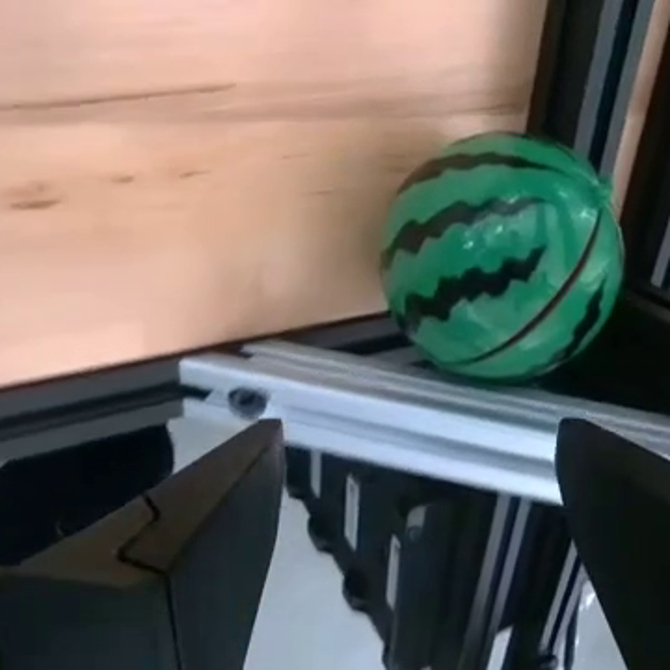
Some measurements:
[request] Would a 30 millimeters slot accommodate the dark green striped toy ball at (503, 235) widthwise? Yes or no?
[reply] no
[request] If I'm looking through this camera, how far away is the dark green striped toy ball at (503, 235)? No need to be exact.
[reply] 5 inches
